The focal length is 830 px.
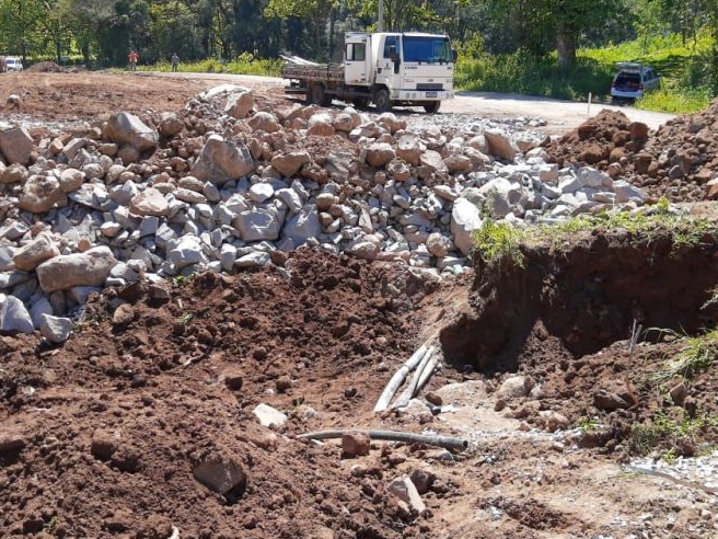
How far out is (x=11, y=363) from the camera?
687 cm

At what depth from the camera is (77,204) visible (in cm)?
824

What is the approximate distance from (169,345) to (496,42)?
32971 mm

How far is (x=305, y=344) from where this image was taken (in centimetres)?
722

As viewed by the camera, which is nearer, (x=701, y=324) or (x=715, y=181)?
(x=701, y=324)

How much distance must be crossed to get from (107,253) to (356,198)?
8.40 feet

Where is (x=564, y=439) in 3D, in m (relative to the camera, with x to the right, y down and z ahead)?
(1.25, 1.04, 5.04)

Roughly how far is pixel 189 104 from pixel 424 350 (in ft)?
16.4

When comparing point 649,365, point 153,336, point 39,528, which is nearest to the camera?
point 39,528

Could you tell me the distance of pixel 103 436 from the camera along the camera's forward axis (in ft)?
12.5

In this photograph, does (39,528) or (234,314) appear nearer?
(39,528)

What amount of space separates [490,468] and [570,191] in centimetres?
461

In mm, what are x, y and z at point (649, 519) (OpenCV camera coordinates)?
(1415, 1219, 4030)

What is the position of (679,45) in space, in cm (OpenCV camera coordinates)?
(1270, -887, 3314)

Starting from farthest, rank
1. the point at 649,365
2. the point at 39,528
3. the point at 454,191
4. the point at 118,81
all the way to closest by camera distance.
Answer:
the point at 118,81 → the point at 454,191 → the point at 649,365 → the point at 39,528

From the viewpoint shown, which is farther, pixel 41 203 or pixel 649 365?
pixel 41 203

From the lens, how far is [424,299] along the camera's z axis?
764 cm

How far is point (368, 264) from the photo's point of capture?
8.03 meters

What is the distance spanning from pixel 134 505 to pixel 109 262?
177 inches

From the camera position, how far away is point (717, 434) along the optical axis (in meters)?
4.69

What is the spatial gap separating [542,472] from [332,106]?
14970 millimetres

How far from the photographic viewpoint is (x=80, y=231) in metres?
7.98

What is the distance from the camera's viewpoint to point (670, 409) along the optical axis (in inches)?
196
